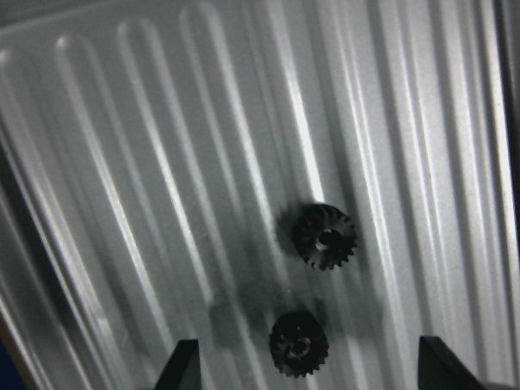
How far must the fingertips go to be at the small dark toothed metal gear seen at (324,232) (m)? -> 0.051
